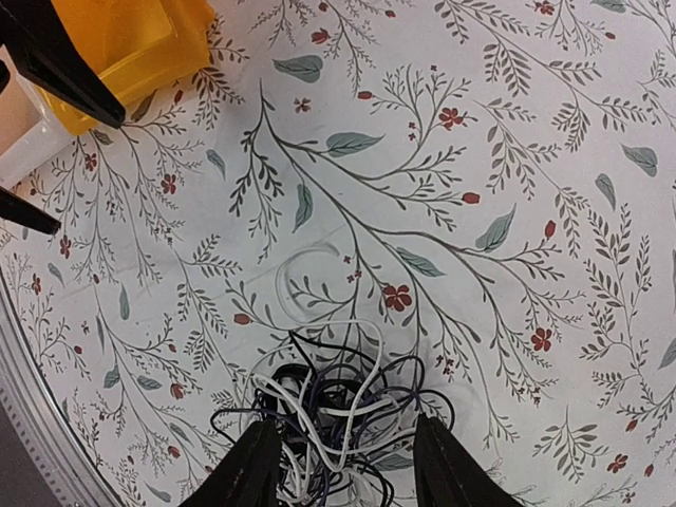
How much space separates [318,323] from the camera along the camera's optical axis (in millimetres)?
204

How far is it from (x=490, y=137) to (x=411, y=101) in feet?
0.163

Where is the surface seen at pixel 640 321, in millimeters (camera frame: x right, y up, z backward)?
(190, -45, -170)

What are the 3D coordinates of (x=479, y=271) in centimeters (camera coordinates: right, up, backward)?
(7.7, -1.1, -18.8)

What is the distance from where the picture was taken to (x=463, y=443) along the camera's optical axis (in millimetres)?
191

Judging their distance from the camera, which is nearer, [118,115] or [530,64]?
[118,115]

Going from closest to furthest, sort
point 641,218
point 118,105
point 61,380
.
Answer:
point 118,105 < point 641,218 < point 61,380

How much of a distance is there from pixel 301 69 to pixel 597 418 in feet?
0.964

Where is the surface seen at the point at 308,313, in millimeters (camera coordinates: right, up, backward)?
(-18, -36, -205)

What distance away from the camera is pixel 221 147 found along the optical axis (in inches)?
8.37

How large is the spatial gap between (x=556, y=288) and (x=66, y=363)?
1.250 ft

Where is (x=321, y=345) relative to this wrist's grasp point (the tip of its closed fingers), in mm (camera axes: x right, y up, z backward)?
(-12, -2, -109)

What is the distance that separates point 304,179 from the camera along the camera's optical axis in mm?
204

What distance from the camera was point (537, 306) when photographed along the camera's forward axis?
0.600ft

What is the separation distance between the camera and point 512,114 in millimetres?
182

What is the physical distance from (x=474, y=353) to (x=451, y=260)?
0.055 m

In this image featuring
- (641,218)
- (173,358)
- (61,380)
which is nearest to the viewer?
(641,218)

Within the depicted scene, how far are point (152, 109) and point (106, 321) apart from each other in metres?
0.163

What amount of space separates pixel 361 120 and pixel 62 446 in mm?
406

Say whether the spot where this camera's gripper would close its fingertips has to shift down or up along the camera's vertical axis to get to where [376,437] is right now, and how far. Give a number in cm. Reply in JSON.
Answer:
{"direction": "down", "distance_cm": 6.2}

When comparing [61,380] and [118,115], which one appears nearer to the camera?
[118,115]

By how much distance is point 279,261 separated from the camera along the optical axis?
207 millimetres

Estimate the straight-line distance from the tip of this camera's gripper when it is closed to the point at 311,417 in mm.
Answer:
104

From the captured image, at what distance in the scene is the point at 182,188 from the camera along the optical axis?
218mm

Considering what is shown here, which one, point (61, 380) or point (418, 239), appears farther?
point (61, 380)

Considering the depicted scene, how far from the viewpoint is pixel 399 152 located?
0.194m

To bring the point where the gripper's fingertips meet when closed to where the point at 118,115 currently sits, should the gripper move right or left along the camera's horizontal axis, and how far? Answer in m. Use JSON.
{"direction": "left", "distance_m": 0.090}
